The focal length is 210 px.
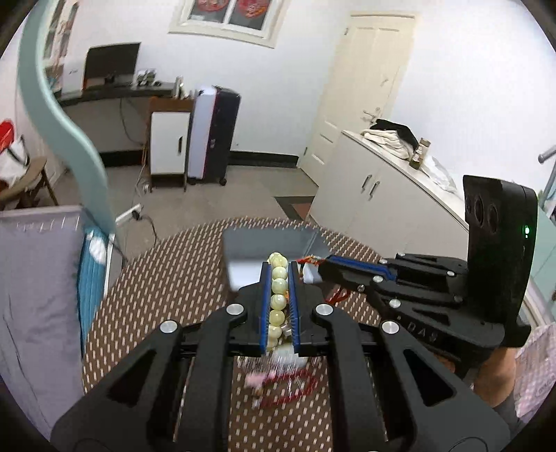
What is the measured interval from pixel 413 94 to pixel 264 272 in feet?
5.62

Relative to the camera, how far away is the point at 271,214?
164.2cm

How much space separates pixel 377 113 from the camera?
4.892 feet

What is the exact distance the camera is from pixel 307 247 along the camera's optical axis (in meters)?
0.33

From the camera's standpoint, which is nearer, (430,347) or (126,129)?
(430,347)

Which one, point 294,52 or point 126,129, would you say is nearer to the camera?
point 126,129

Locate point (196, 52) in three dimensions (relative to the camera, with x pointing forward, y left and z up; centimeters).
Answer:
(135.7, 72.0, 140.7)

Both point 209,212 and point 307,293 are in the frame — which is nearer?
point 307,293

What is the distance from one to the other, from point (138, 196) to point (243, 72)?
142.4 cm

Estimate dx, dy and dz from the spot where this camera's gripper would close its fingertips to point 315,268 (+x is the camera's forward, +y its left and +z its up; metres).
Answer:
(0.125, -0.044, -0.030)

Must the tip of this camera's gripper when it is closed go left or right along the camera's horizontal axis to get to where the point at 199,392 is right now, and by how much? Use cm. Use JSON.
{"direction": "left", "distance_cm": 2.1}

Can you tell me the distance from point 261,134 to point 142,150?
48.49 inches

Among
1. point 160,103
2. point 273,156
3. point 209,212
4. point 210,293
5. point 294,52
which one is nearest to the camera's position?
point 210,293

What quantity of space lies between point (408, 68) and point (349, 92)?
67.9 cm

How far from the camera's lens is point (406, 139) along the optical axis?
1102 millimetres

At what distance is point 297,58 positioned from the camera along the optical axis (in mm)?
1748

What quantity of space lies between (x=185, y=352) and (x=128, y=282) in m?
0.23

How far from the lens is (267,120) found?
2.10 m

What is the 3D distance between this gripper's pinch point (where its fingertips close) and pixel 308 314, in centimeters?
5.4

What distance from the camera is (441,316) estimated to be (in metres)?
0.09

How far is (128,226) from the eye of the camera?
1.10m

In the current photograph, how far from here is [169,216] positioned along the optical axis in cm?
129.2

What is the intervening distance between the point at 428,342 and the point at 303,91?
2.39 m

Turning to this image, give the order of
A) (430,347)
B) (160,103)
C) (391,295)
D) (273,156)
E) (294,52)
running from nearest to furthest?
(430,347) → (391,295) → (160,103) → (294,52) → (273,156)

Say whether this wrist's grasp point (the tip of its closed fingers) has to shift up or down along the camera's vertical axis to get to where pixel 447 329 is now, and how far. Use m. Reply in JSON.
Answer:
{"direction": "down", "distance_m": 0.023}

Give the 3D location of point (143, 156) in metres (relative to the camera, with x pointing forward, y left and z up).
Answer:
(1.666, 1.272, 0.548)

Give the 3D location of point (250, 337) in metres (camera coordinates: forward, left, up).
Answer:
(0.068, 0.011, -0.044)
